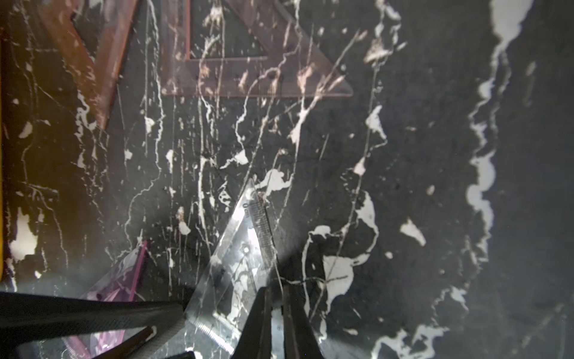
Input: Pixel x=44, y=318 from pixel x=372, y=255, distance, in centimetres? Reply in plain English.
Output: The distance from pixel x=44, y=318 to pixel x=372, y=255 is 14.5 cm.
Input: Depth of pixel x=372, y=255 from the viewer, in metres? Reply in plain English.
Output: The camera is separated from pixel x=372, y=255 by 0.080 m.
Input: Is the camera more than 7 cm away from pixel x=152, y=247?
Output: Yes
